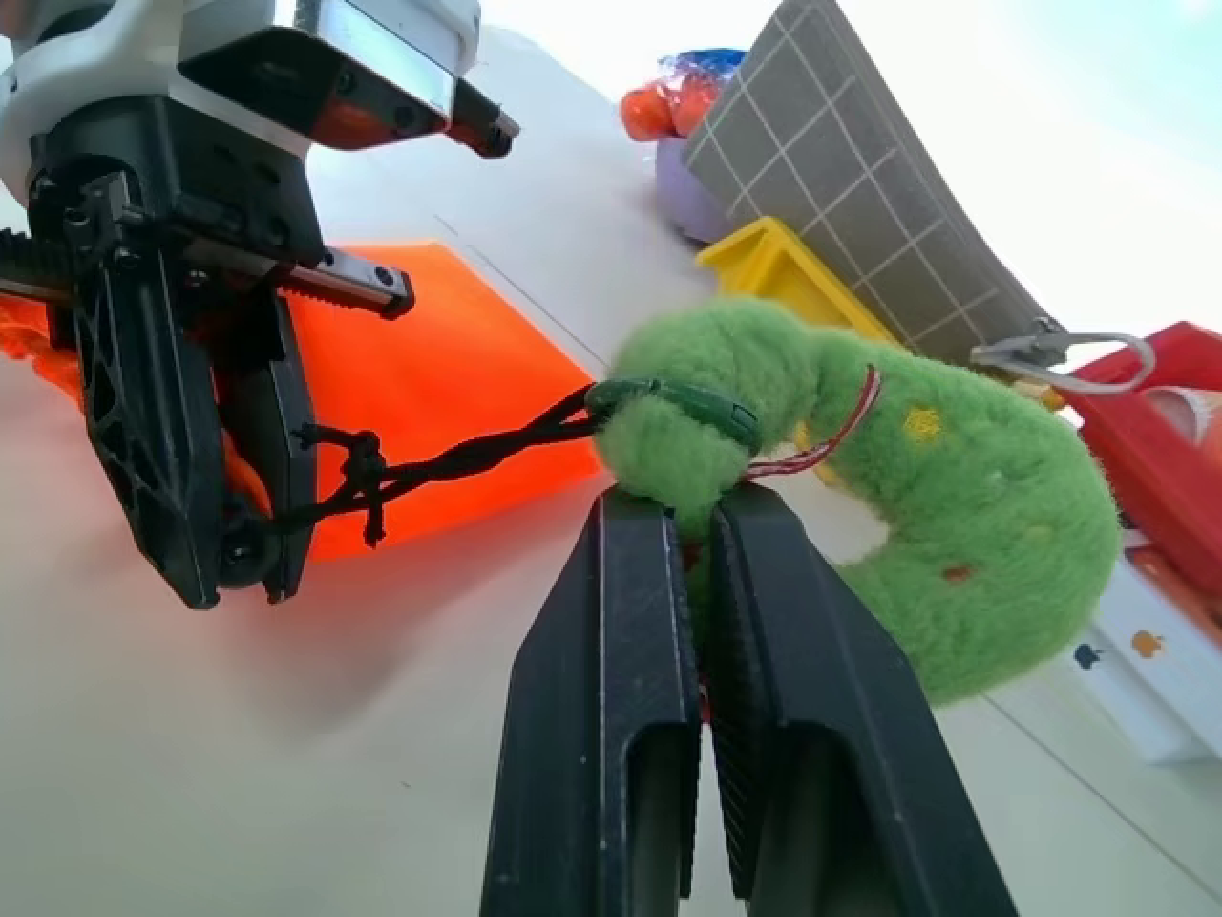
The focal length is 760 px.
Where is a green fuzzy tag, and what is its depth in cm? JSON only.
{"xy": [898, 497], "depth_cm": 10.9}
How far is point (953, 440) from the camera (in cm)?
10.6
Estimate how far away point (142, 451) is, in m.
0.142
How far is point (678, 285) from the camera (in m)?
0.491
